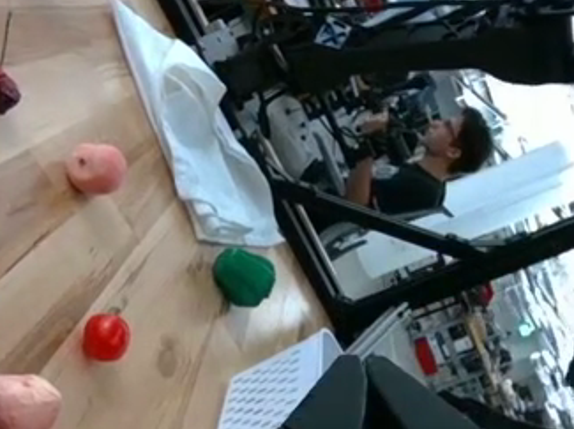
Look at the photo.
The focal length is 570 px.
To bring the red ball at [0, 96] horizontally closer to the glossy round red toy fruit at [106, 341], is moving it rightward in the image the wrong way?
no
If this photo were rotated a quarter turn clockwise, which part would the red ball end up in, top or bottom?
top
After a quarter turn clockwise of the image, which of the red ball or the glossy round red toy fruit at [106, 341] lies closer to the right edge?
the red ball
For someone standing in front of the camera and facing it, is the glossy round red toy fruit at [106, 341] to their right or left?
right
